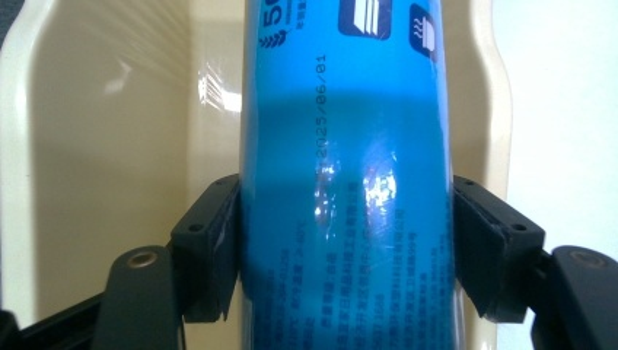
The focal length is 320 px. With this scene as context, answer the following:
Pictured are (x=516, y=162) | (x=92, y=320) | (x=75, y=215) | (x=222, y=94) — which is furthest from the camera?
(x=516, y=162)

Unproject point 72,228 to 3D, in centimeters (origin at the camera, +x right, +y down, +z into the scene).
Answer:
(-9.3, 2.1, 12.3)

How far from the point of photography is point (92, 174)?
0.14 m

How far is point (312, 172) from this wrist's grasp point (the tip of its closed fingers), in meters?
0.05

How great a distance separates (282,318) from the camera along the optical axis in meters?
0.07

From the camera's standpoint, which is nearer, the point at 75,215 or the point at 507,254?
the point at 507,254

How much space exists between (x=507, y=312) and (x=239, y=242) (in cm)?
6.7

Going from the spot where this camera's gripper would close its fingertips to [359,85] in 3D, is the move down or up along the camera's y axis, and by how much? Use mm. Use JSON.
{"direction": "up", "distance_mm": 27}

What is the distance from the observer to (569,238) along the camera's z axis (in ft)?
0.99

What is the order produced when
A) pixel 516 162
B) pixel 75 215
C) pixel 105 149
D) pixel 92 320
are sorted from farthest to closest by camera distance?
1. pixel 516 162
2. pixel 105 149
3. pixel 75 215
4. pixel 92 320

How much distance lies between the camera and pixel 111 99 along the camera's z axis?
14.7cm

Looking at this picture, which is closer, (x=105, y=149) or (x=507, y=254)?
(x=507, y=254)

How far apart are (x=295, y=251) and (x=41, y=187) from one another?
96 mm

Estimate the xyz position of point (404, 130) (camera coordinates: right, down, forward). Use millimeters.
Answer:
(21, -10, 69)

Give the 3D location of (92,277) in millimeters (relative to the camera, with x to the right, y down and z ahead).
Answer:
(-93, 44, 135)

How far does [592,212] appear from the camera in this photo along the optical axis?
0.30 m

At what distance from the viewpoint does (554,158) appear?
291 millimetres

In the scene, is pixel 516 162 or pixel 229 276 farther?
pixel 516 162

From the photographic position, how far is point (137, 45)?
0.556 ft

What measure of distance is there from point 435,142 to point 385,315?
1.56 inches

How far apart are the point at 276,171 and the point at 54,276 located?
102 mm

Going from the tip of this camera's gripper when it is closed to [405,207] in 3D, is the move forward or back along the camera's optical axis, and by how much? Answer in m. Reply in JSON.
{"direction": "back", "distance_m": 0.045}

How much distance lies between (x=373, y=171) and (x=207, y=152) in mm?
207

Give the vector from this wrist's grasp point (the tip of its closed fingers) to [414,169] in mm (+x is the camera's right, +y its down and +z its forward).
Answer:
(14, -9, -44)

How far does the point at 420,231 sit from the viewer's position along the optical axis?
69 mm

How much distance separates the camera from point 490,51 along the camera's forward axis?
127 millimetres

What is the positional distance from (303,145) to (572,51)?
0.34 metres
